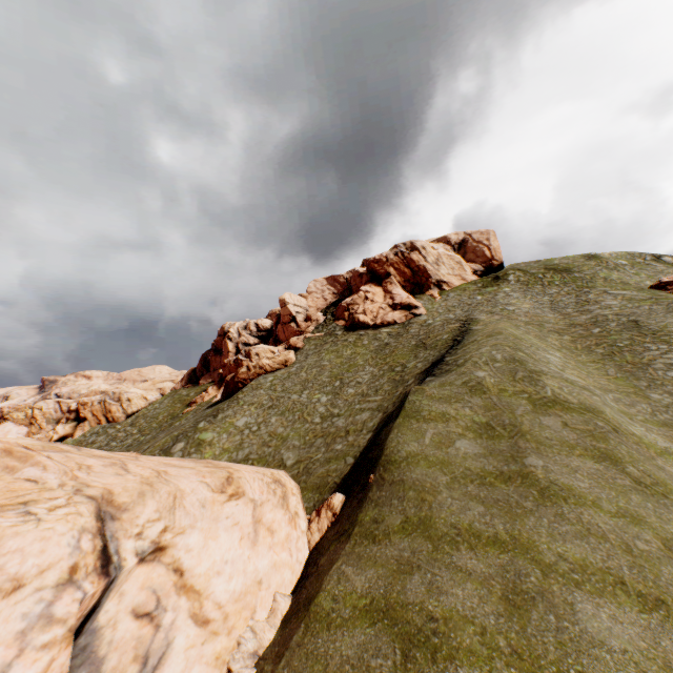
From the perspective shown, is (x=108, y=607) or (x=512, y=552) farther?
(x=512, y=552)

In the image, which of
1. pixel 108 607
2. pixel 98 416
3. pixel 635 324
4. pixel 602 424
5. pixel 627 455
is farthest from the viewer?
pixel 98 416

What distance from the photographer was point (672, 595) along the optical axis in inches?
337

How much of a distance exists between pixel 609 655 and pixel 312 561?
9447 mm

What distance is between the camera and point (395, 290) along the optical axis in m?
56.5

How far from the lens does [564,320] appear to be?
121 ft

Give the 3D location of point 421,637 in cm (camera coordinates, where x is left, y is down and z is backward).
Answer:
(-208, 739, -826)

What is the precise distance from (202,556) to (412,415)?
38.4 feet

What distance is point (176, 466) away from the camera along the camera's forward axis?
13344mm

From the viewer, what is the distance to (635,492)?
1222 cm

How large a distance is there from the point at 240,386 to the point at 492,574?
39.5 m

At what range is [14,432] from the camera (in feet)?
66.4

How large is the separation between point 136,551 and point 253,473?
6087 millimetres

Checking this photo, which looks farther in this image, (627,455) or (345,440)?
(345,440)

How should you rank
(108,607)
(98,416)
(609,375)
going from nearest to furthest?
(108,607), (609,375), (98,416)

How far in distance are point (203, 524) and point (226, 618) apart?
276cm

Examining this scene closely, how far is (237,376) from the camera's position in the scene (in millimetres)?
45062

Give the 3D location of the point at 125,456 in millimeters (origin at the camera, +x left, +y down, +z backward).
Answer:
(8743, 4993, -13953)

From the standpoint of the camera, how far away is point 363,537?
40.7 feet

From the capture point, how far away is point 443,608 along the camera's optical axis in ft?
28.6

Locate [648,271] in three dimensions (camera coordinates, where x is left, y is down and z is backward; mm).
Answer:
(-45836, -9507, -49469)

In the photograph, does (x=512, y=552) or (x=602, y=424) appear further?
(x=602, y=424)

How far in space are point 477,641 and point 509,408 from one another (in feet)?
38.4
